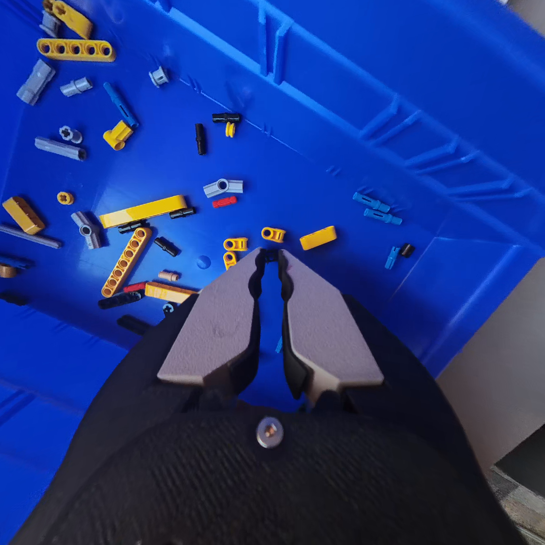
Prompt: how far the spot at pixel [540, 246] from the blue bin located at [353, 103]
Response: Approximately 10.6 cm.

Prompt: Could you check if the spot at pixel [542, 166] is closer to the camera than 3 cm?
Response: No.

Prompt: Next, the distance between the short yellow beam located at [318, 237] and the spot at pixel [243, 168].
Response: Approximately 6.4 cm.

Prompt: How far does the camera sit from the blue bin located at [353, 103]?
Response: Approximately 8.0 cm.

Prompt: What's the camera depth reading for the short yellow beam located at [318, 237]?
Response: Approximately 14.7 cm.

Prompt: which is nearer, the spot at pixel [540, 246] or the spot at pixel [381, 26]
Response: The spot at pixel [381, 26].

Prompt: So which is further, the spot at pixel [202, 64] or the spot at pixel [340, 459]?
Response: The spot at pixel [202, 64].

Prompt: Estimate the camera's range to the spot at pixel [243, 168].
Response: Approximately 14.1 cm.

